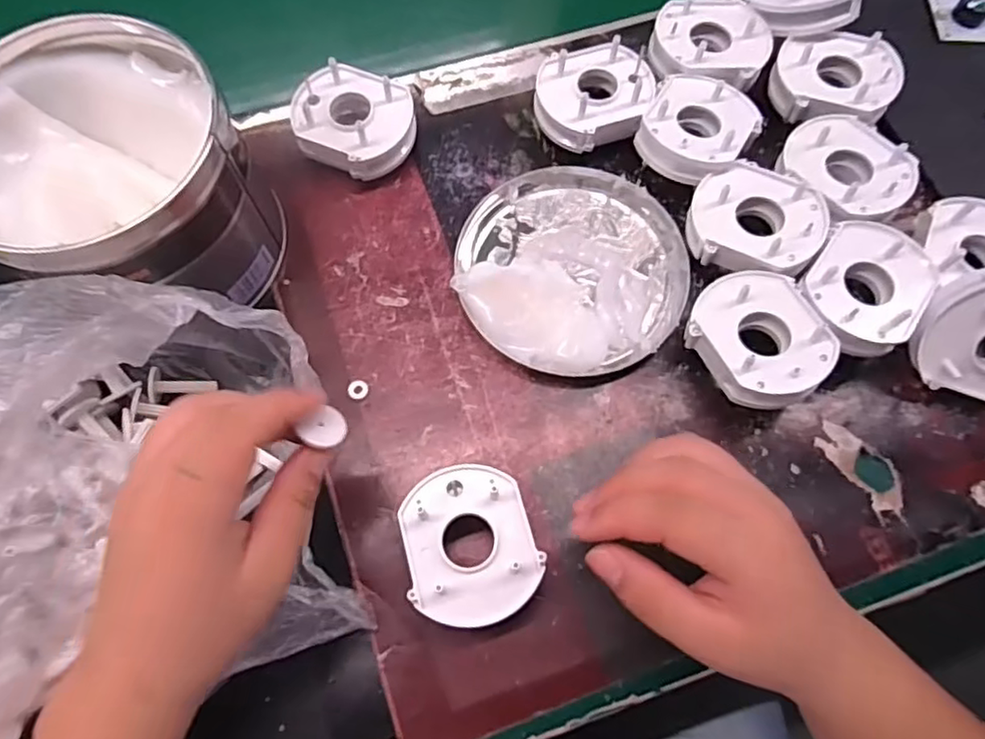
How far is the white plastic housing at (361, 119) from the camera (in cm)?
38.2
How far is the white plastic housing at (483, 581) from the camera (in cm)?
30.3
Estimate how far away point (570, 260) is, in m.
0.34
